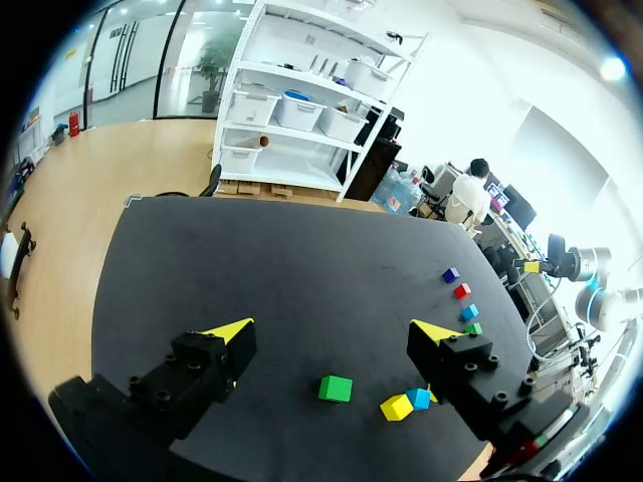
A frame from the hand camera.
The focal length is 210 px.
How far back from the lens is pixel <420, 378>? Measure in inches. 11.3 in.
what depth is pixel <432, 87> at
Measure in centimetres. 171.3 cm.
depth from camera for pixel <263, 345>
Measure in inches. 9.6 in.
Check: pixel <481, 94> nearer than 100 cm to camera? No.
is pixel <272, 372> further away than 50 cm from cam No.
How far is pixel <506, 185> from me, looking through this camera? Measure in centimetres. 227.1 cm.
